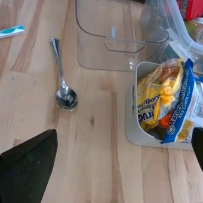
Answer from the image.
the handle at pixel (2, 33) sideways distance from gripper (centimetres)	left by 22.7
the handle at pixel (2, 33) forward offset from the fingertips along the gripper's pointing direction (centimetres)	31.2
